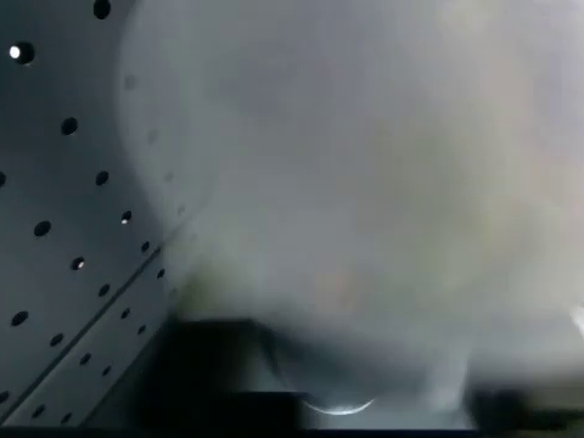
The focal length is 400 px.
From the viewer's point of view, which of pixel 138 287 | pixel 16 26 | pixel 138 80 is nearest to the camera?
pixel 16 26

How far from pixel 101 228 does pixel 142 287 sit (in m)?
0.05

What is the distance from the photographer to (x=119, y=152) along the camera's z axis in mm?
150

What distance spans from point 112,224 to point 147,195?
0.02 metres

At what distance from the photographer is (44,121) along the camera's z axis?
0.392 ft

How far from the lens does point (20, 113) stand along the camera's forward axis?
0.368 ft

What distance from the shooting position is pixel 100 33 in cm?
12.2

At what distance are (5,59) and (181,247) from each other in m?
0.11

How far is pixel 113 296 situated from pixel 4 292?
0.176ft

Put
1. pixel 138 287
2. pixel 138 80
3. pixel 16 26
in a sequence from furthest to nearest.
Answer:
1. pixel 138 287
2. pixel 138 80
3. pixel 16 26

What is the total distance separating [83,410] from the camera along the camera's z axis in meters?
0.20

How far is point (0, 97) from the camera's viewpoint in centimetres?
10.6

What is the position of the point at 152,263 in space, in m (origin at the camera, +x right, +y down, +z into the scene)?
(-0.067, 0.021, 0.200)

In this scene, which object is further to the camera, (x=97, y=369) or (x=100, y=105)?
(x=97, y=369)

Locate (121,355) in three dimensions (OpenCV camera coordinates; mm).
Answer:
(-87, 70, 213)

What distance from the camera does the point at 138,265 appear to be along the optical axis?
0.19m

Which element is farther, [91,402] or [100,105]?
[91,402]

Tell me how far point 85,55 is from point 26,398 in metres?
0.13

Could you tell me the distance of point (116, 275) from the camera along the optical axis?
18.0 cm

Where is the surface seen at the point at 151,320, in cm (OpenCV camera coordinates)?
(-7.5, 5.5, 22.3)

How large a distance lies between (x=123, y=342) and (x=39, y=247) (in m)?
0.09

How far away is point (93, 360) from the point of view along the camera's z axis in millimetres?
193
